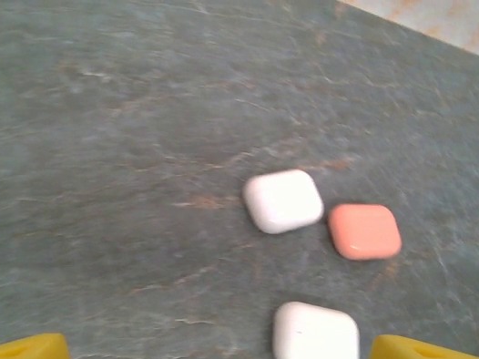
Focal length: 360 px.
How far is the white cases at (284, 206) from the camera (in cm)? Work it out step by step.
Physical span: about 4.4 cm
Endpoints: (274, 172), (292, 229)
Span in the image = sqrt((292 - 274)^2 + (229 - 172)^2) = 60 px
Distance from the camera = focal length * physical span / span in the image = 360 * 4.4 / 60 = 26.4 cm
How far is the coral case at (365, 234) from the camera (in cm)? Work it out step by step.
Physical span: about 4.5 cm
Endpoints: (365, 204), (365, 260)
Span in the image = 260 - 204 = 56 px
Distance from the camera = focal length * physical span / span in the image = 360 * 4.5 / 56 = 28.9 cm
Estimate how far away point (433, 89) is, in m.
0.431
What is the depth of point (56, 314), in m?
0.199
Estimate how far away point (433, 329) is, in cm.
28.4
